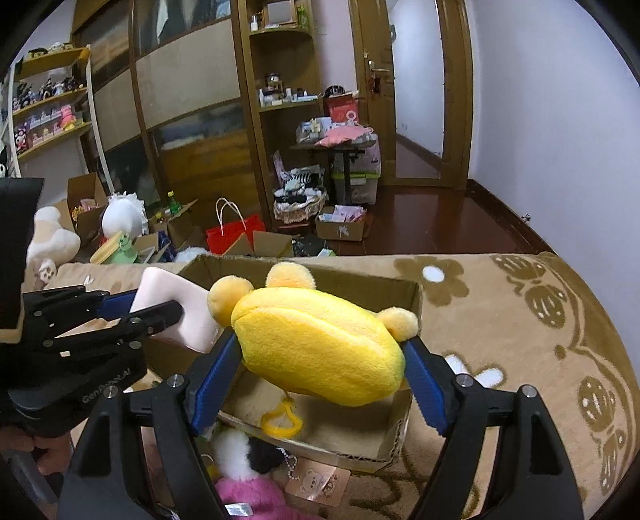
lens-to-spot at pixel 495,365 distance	20.8 cm
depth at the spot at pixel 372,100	140.5 cm
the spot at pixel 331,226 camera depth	118.8 cm
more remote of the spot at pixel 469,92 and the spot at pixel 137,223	The spot at pixel 469,92
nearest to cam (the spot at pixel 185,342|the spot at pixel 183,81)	The spot at pixel 185,342
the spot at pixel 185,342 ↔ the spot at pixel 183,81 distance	137.3 cm
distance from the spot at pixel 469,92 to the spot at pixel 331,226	155.3 cm
